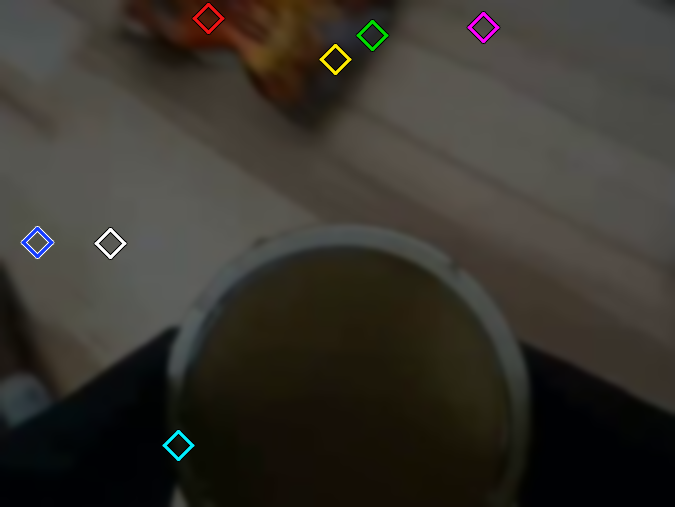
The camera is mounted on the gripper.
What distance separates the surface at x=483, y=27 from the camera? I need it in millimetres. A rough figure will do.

231 mm

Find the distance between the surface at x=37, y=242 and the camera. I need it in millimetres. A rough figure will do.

246 mm

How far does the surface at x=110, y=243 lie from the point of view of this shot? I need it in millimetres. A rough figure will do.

238 mm

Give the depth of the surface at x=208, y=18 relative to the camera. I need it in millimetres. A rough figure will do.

234 mm

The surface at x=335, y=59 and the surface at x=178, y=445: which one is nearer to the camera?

the surface at x=178, y=445

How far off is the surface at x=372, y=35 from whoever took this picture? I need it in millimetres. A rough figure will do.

230 mm

